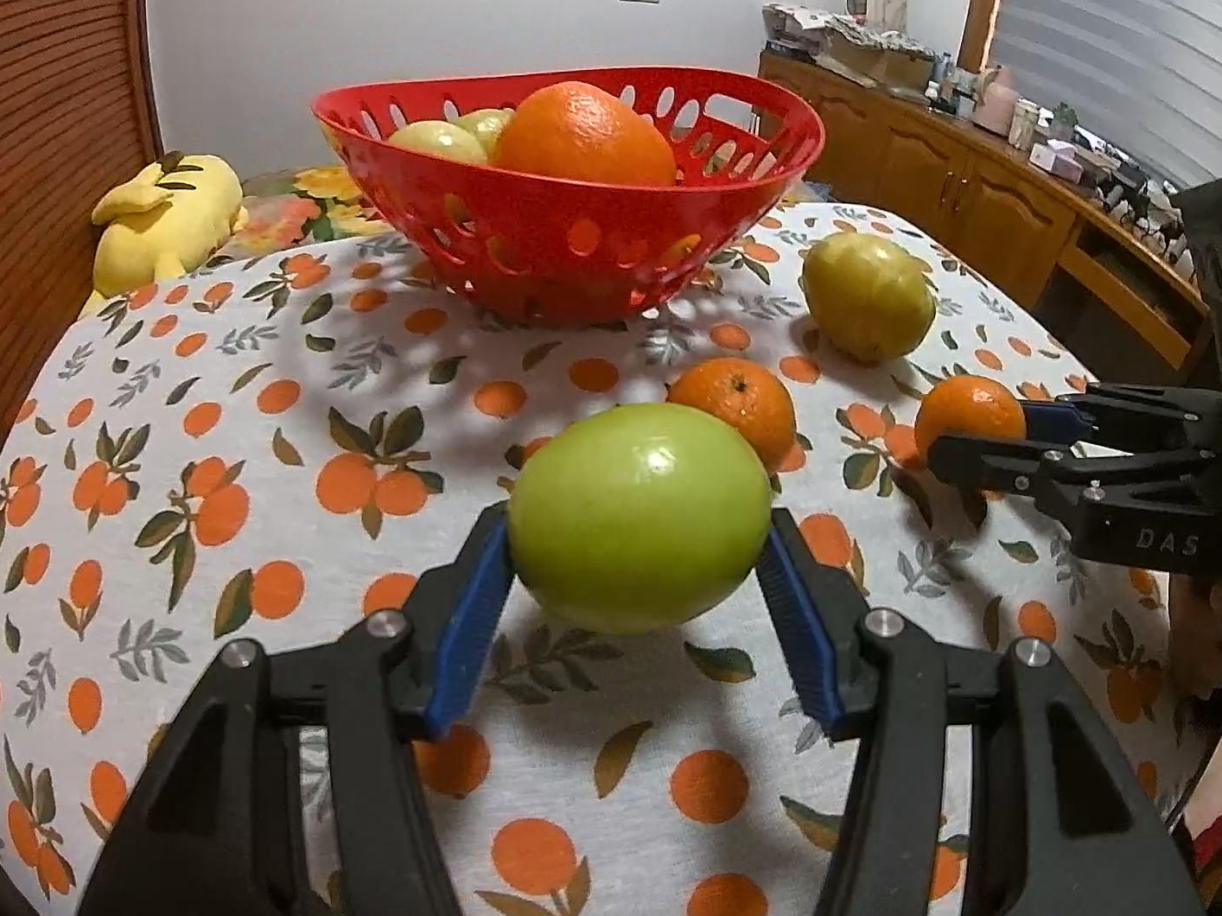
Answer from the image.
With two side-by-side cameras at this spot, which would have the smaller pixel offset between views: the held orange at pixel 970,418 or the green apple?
The held orange
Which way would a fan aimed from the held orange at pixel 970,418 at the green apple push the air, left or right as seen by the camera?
Left
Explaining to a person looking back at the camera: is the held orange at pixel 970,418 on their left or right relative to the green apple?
Left
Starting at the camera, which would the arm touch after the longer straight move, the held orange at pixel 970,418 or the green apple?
The held orange
